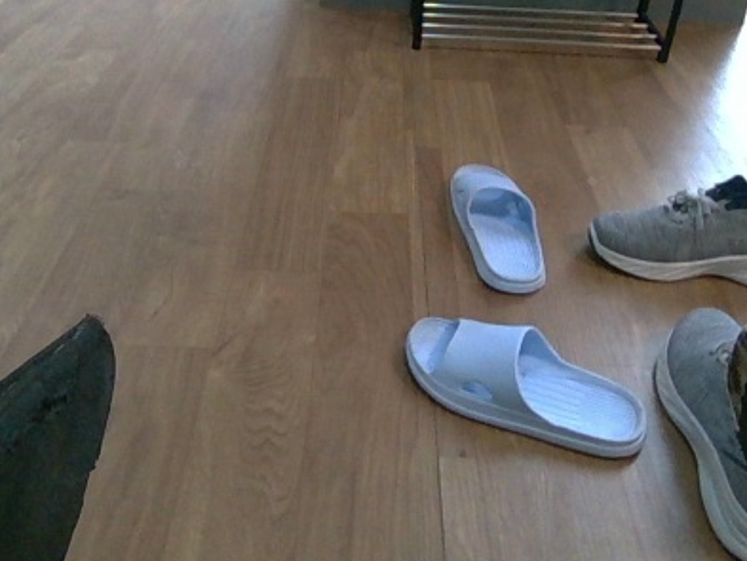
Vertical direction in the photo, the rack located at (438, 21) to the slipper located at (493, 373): down.
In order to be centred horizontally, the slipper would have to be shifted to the left.
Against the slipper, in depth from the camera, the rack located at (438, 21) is farther.
